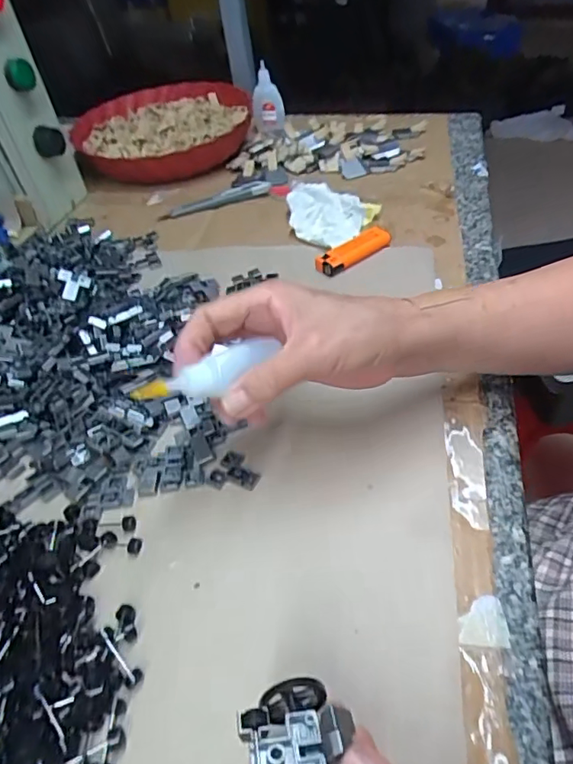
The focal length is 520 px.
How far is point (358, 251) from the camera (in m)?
0.49
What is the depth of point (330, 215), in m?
0.54
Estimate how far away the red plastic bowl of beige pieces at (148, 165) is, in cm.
71.2
